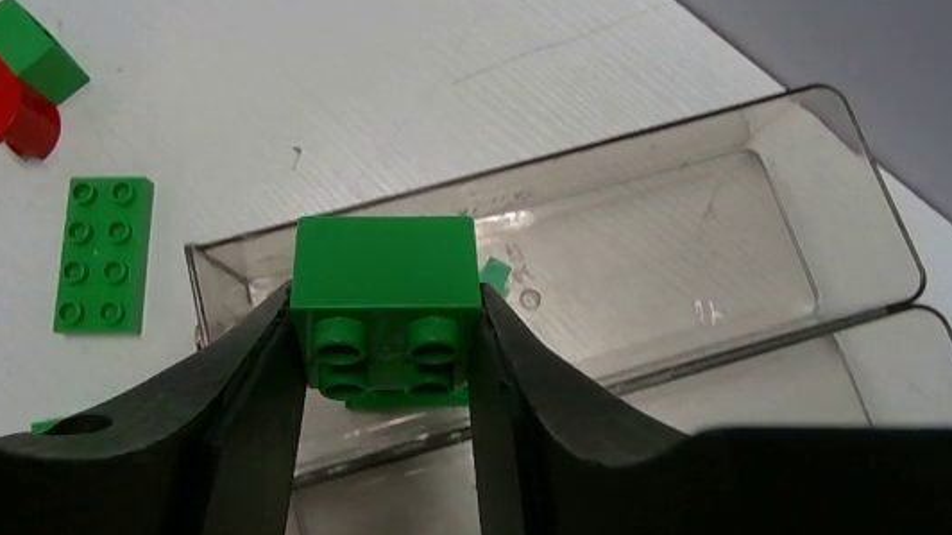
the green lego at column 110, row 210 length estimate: 6.2 cm
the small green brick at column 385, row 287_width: 3.2 cm
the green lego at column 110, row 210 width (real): 3.3 cm
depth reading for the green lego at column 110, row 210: 28.1 cm
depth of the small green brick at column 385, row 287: 12.1 cm
